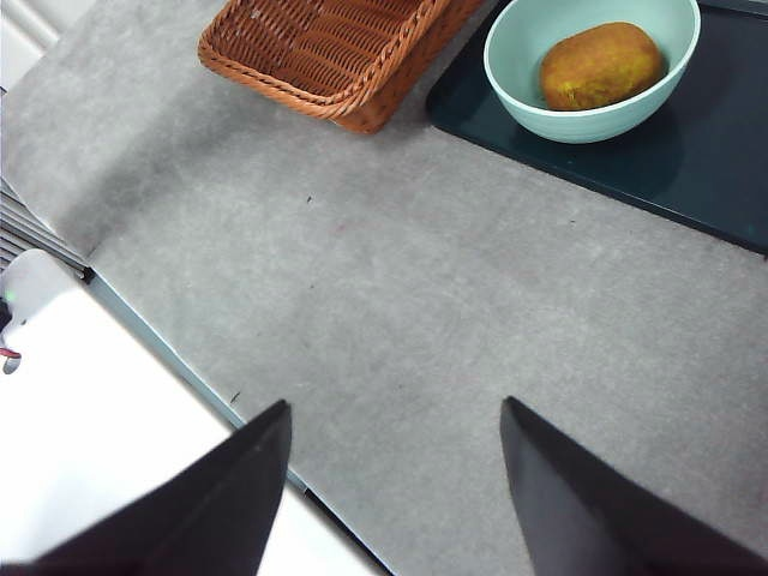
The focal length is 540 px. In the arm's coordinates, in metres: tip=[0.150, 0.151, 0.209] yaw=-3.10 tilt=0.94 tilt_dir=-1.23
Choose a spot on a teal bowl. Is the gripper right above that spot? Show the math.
Teal bowl: pixel (576, 124)
Spot straight below the gripper: (531, 514)
Offset right in the picture ≈ 0.056 m
Offset up in the picture ≈ 0.196 m
Picture right, in the arm's axes = (cos(yaw), sin(yaw)) = (cos(-3.10), sin(-3.10)) = (-0.999, -0.042)
Picture up, in the arm's axes = (-sin(yaw), cos(yaw)) = (0.042, -0.999)
Move = offset right × picture right + offset up × picture up = 0.056 × (-0.999, -0.042) + 0.196 × (0.042, -0.999) = (-0.048, -0.198) m
Goal = tip + move = (0.150, 0.151) + (-0.048, -0.198) = (0.102, -0.047) m
Length of the move = √((-0.048)² + (-0.198)²) = 0.204 m
Lined up (within 0.02 m)? 0.204 ≥ 0.02, so no
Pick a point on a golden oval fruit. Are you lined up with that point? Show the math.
Golden oval fruit: pixel (600, 66)
Spot straight below the gripper: (531, 514)
Offset right in the picture ≈ 0.076 m
Offset up in the picture ≈ 0.234 m
Picture right, in the arm's axes = (cos(yaw), sin(yaw)) = (cos(-3.10), sin(-3.10)) = (-0.999, -0.042)
Picture up, in the arm's axes = (-sin(yaw), cos(yaw)) = (0.042, -0.999)
Move = offset right × picture right + offset up × picture up = 0.076 × (-0.999, -0.042) + 0.234 × (0.042, -0.999) = (-0.066, -0.237) m
Goal = tip + move = (0.150, 0.151) + (-0.066, -0.237) = (0.084, -0.086) m
Length of the move = √((-0.066)² + (-0.237)²) = 0.246 m
Lined up (within 0.02 m)? 0.246 ≥ 0.02, so no
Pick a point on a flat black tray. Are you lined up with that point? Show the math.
Flat black tray: pixel (708, 157)
Spot straight below the gripper: (531, 514)
Offset right in the picture ≈ 0.126 m
Offset up in the picture ≈ 0.190 m
Picture right, in the arm's axes = (cos(yaw), sin(yaw)) = (cos(-3.10), sin(-3.10)) = (-0.999, -0.042)
Picture up, in the arm's axes = (-sin(yaw), cos(yaw)) = (0.042, -0.999)
Move = offset right × picture right + offset up × picture up = 0.126 × (-0.999, -0.042) + 0.190 × (0.042, -0.999) = (-0.118, -0.195) m
Goal = tip + move = (0.150, 0.151) + (-0.118, -0.195) = (0.032, -0.044) m
Length of the move = √((-0.118)² + (-0.195)²) = 0.228 m
Lined up (within 0.02 m)? 0.228 ≥ 0.02, so no
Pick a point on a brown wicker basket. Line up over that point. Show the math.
Brown wicker basket: pixel (325, 49)
Spot straight below the gripper: (531, 514)
Offset right in the picture ≈ -0.129 m
Offset up in the picture ≈ 0.381 m
Picture right, in the arm's axes = (cos(yaw), sin(yaw)) = (cos(-3.10), sin(-3.10)) = (-0.999, -0.042)
Picture up, in the arm's axes = (-sin(yaw), cos(yaw)) = (0.042, -0.999)
Move = offset right × picture right + offset up × picture up = -0.129 × (-0.999, -0.042) + 0.381 × (0.042, -0.999) = (0.145, -0.375) m
Goal = tip + move = (0.150, 0.151) + (0.145, -0.375) = (0.295, -0.224) m
Length of the move = √(0.145² + (-0.375)²) = 0.402 m
Lined up to begin with (within 0.02 m)? 0.402 ≥ 0.02, so no
